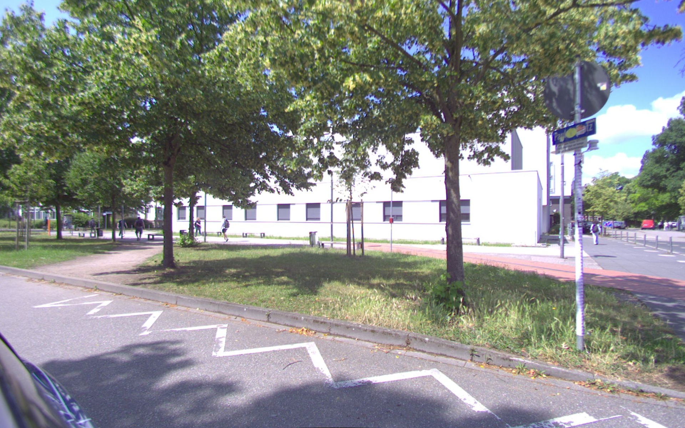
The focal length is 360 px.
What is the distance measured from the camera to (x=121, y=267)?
396 inches

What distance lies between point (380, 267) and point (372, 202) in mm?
17050

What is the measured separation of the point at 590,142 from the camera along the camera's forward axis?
353 centimetres

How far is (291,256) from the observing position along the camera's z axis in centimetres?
1299

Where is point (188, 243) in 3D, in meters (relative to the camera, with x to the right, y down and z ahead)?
(-7.07, 1.42, 16.95)

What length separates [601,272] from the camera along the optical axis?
31.6 ft

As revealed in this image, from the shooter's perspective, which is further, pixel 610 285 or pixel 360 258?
pixel 360 258

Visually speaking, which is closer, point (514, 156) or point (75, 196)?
point (514, 156)

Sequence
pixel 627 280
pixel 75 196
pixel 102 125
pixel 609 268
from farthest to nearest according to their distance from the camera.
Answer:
pixel 75 196 > pixel 609 268 > pixel 627 280 > pixel 102 125

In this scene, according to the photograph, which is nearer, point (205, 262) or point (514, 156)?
point (514, 156)

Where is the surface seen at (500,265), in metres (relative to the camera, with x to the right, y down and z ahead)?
(4.21, 1.31, 9.18)

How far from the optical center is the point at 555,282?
7738mm

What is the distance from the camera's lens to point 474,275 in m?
8.91

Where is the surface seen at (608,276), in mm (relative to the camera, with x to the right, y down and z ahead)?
(6746, 1536, 8860)

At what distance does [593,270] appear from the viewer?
10261mm

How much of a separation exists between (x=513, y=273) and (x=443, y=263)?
2.58 metres

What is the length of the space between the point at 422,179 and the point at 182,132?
62.7ft

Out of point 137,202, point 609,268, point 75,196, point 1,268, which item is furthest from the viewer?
point 75,196

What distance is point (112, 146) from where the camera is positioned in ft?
31.0

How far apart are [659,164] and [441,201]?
49858 millimetres

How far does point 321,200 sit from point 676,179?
5576 cm

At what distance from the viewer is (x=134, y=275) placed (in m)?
8.39

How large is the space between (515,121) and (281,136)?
466 centimetres
